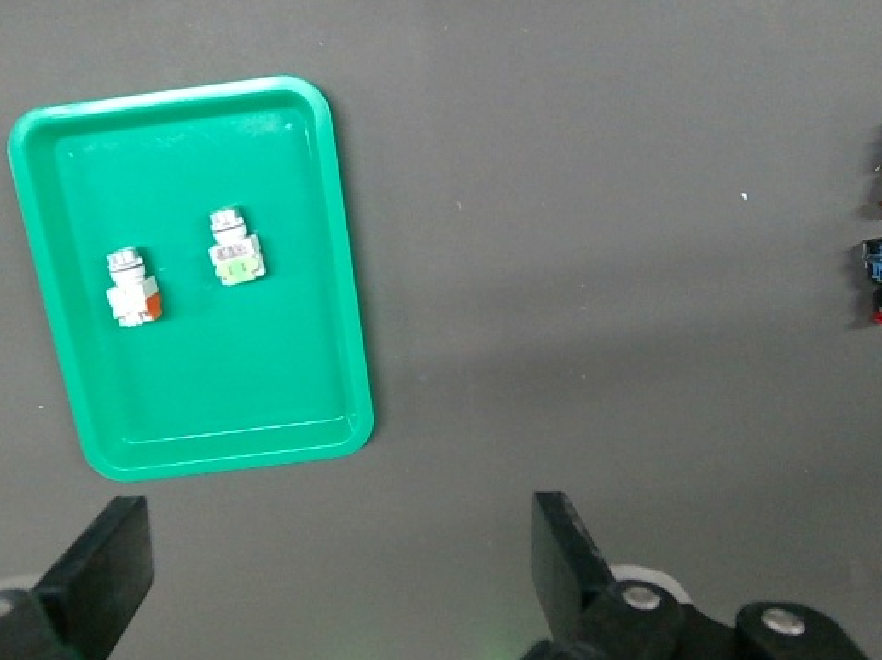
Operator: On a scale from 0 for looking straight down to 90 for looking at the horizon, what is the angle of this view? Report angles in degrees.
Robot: approx. 18 deg
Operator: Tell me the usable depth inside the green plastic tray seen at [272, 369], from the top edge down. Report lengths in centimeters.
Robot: approx. 2.7 centimeters
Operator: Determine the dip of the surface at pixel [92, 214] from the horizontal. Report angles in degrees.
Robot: approx. 0 deg
